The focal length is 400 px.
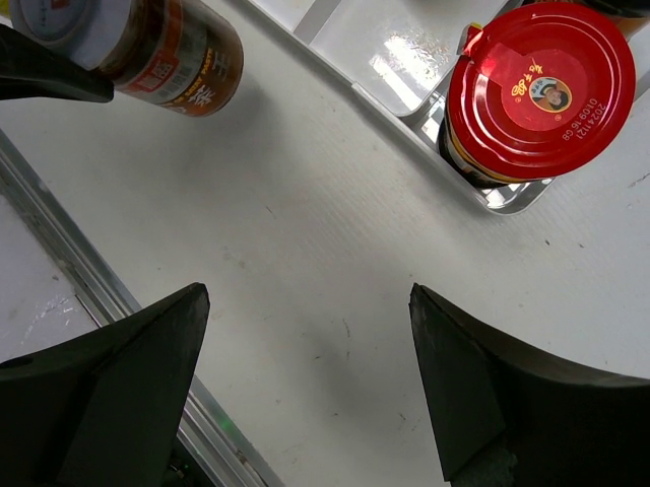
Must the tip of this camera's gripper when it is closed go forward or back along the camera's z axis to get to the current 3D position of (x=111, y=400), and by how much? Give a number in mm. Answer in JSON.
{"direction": "back", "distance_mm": 67}

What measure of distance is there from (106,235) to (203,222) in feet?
0.34

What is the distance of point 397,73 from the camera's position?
0.29 meters

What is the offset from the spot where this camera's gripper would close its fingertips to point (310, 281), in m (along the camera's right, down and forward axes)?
(-0.006, 0.010, 0.176)

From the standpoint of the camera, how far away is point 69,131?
36.3 centimetres

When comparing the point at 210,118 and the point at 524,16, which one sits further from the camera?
the point at 210,118

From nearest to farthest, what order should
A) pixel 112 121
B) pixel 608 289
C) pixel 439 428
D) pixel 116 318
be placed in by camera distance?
pixel 439 428 → pixel 608 289 → pixel 112 121 → pixel 116 318

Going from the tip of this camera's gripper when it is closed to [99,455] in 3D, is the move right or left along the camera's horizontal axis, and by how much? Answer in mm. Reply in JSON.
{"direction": "left", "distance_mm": 39}

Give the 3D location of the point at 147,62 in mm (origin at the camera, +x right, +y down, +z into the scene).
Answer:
(-82, -87, 182)

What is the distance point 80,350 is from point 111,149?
12.81 inches

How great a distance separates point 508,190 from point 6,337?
1.613 ft

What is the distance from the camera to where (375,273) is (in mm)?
312

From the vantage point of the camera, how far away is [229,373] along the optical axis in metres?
0.35

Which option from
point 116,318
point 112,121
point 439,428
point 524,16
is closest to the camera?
point 439,428

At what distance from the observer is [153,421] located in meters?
0.10

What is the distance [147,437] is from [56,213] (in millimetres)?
361

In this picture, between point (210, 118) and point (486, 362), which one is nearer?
point (486, 362)

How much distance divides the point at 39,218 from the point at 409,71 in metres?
0.37

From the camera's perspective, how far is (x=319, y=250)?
1.053 feet

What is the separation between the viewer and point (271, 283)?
334 millimetres

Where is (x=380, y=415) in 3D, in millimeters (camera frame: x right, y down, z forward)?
(45, 137, 326)

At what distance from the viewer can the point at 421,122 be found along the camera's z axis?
0.29 metres

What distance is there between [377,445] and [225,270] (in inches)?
7.69

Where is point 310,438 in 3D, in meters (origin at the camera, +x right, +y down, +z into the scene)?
(-0.013, 0.164, 0.344)

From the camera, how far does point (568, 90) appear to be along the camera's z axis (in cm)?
14.7

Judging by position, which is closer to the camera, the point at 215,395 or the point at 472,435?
the point at 472,435

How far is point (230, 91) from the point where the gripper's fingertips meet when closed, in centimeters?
15.7
